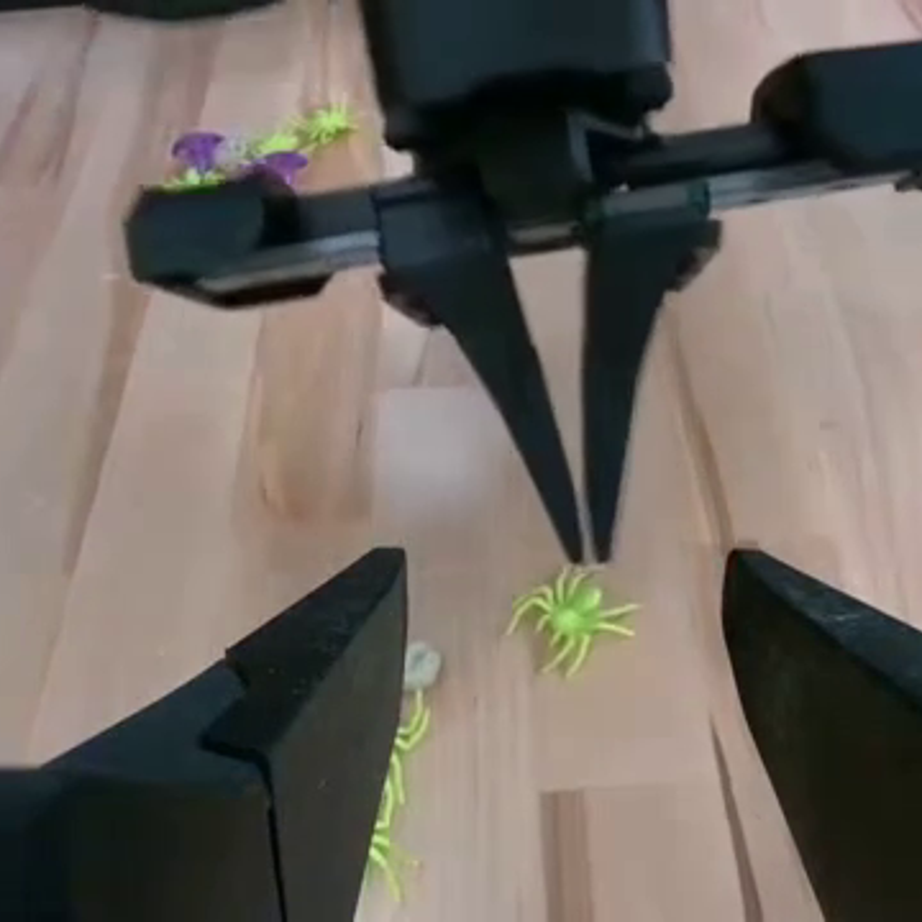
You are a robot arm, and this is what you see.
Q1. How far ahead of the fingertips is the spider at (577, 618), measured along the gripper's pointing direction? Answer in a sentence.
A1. Along the tool axis, the spider at (577, 618) sits beyond the tool tip by 9.7 centimeters.

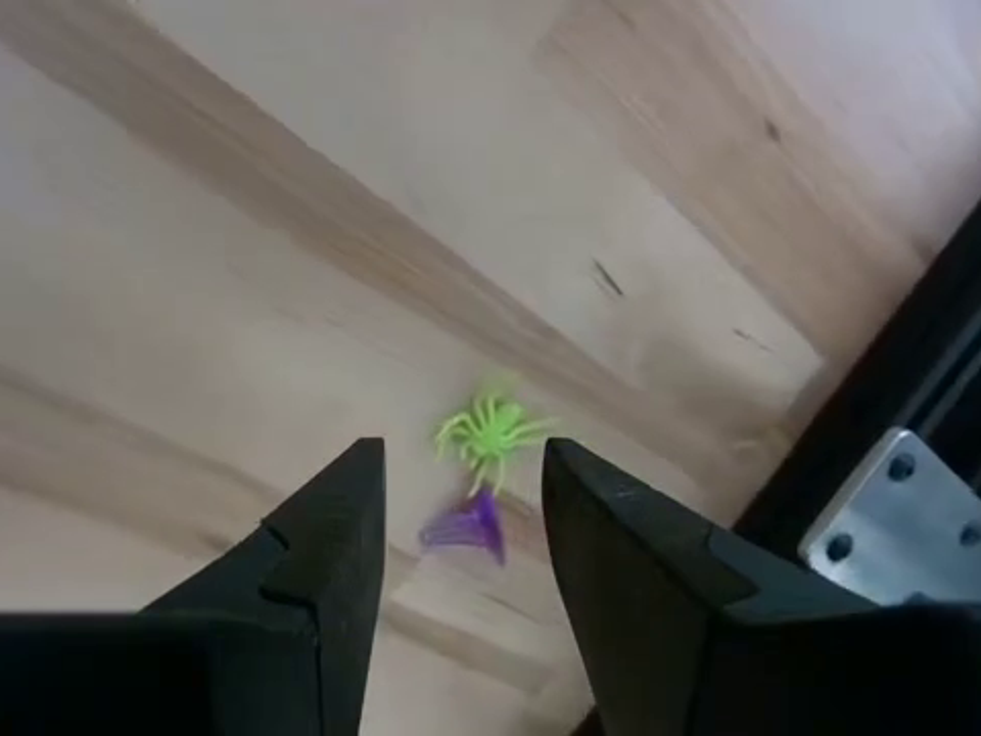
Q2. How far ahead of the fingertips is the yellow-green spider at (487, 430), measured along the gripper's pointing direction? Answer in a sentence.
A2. Along the tool axis, the yellow-green spider at (487, 430) sits beyond the tool tip by 6.2 centimeters.

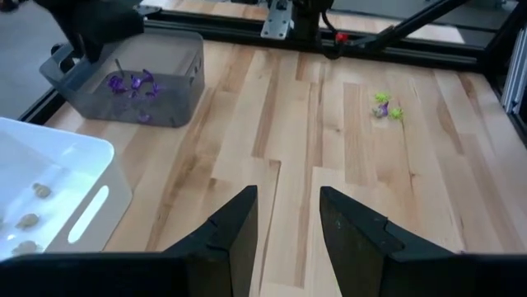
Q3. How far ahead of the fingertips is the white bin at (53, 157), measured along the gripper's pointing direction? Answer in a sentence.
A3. Along the tool axis, the white bin at (53, 157) sits beyond the tool tip by 20.6 centimeters.

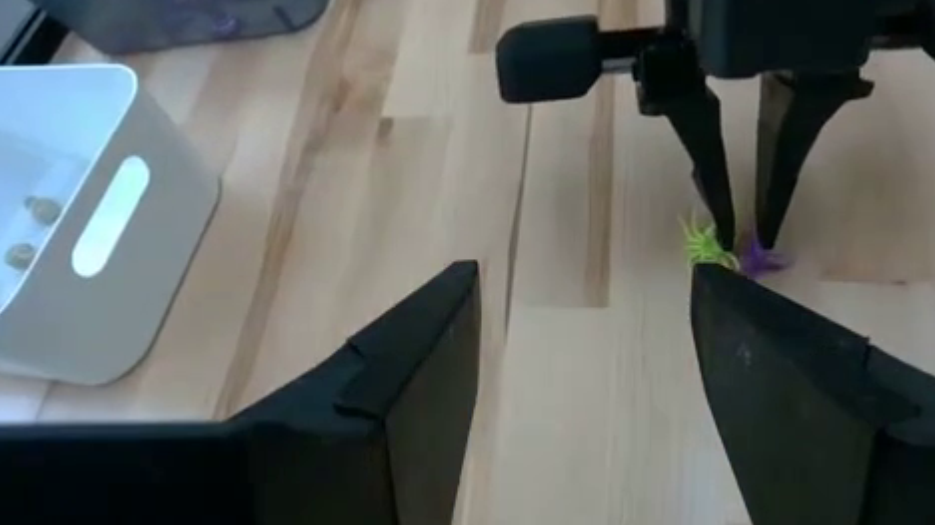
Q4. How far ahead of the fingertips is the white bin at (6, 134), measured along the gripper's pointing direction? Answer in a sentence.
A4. Along the tool axis, the white bin at (6, 134) sits beyond the tool tip by 26.1 centimeters.

